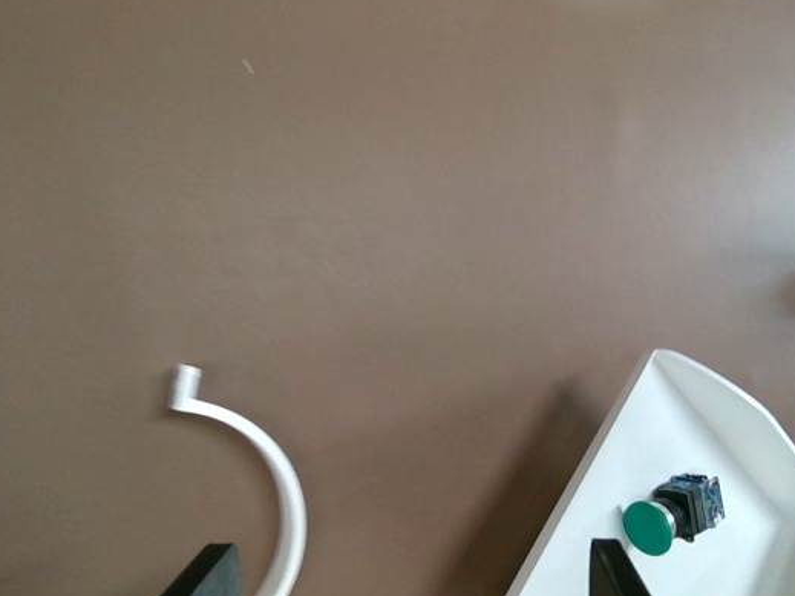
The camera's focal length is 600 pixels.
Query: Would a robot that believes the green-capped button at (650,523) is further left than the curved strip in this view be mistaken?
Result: Yes.
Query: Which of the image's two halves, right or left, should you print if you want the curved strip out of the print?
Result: Right.
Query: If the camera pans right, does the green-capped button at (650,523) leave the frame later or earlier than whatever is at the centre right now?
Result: Later.
